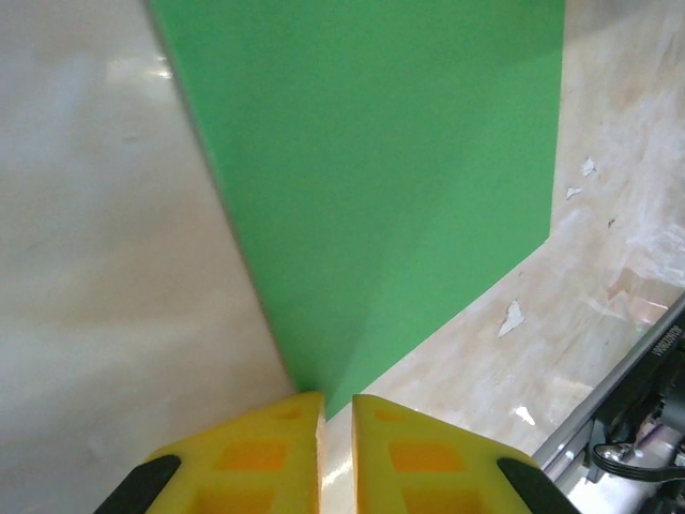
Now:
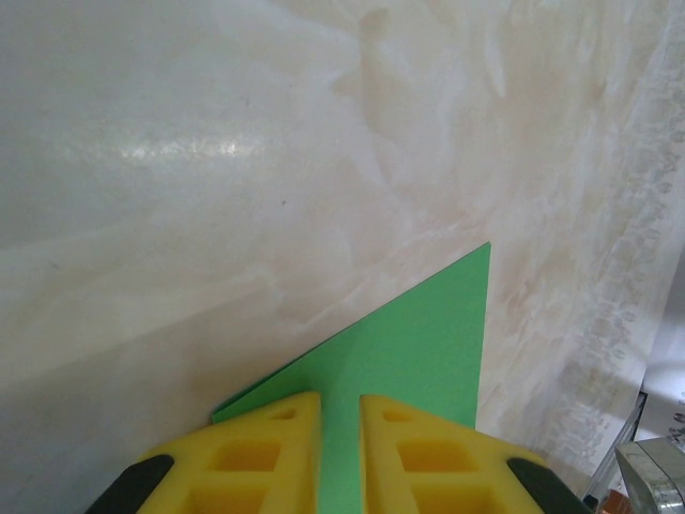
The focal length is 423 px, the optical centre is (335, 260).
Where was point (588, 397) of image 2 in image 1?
out of view
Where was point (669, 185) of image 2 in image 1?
out of view
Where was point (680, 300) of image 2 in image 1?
out of view
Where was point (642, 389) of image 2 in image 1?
out of view
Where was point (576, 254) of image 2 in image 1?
out of view
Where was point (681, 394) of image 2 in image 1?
out of view
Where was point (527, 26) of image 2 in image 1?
out of view
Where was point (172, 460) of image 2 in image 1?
on the gripper
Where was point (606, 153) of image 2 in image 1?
out of view
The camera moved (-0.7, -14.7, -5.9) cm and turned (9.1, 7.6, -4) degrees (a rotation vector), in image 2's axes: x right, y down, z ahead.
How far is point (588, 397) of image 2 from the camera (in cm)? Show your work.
Same point in image 1: out of view, so can't triangulate
Depth ≈ 30.8 cm
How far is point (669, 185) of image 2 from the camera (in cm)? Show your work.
Same point in image 1: out of view, so can't triangulate
Depth ≈ 32.0 cm
